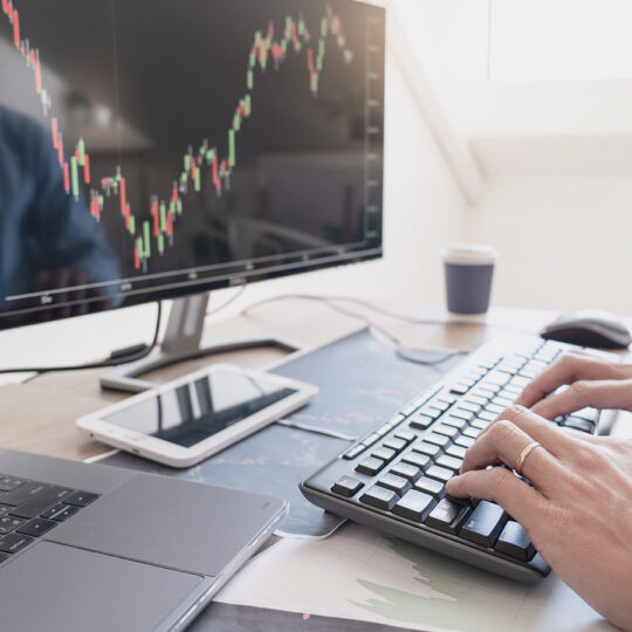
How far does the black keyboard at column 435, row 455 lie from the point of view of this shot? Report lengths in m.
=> Close to 0.813 m.
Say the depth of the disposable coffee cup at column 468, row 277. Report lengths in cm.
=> 132.3 cm from the camera.
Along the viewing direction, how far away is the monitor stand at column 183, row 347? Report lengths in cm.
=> Maybe 112.6 cm.
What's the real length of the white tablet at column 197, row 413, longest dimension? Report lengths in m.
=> Best guess, 0.212 m.
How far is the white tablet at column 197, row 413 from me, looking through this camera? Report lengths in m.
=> Approximately 0.939 m.
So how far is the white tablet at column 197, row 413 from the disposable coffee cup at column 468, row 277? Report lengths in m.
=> I get 0.512 m.
